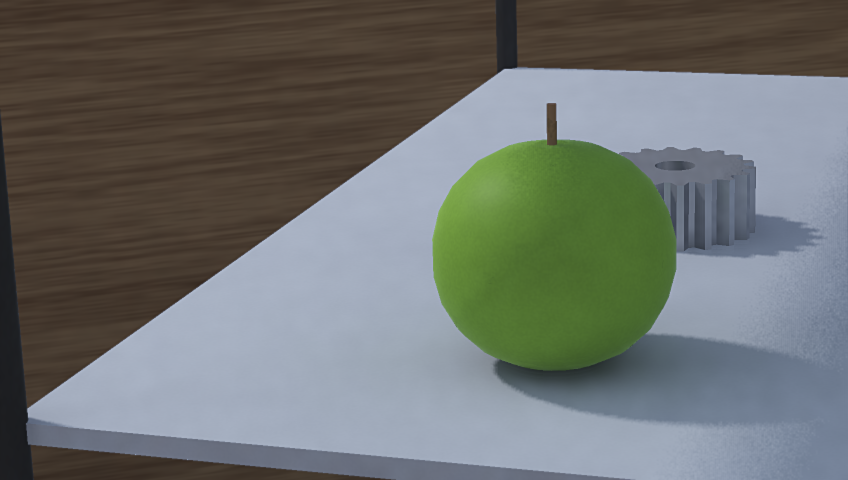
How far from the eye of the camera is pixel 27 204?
40.38 inches

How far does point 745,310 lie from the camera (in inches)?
21.69

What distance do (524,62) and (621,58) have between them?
5.6 centimetres

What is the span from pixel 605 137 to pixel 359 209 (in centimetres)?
12.7

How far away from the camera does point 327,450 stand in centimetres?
46.3

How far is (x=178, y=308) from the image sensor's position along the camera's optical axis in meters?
0.569

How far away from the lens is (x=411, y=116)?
3.530ft

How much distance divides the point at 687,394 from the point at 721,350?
0.111ft

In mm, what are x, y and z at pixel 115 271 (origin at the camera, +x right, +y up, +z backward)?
(-159, -16, -1048)

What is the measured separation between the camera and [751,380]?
498 mm

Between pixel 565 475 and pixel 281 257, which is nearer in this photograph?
pixel 565 475

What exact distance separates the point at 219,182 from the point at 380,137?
0.089 m

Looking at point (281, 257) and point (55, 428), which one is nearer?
point (55, 428)

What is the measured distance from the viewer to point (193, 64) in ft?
3.390

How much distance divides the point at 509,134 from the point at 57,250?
353 millimetres

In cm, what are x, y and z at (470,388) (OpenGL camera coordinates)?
(1.1, -3.6, -49.9)

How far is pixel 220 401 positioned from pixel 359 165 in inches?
22.98

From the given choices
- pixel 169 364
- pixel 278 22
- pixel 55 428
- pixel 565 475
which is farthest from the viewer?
pixel 278 22

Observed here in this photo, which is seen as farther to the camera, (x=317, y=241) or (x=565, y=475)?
(x=317, y=241)

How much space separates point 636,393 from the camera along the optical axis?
0.492 m

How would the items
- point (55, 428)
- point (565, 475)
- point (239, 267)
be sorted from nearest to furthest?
point (565, 475)
point (55, 428)
point (239, 267)

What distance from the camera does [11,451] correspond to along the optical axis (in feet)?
1.589

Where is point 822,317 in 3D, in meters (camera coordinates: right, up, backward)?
(0.106, -0.021, -0.543)
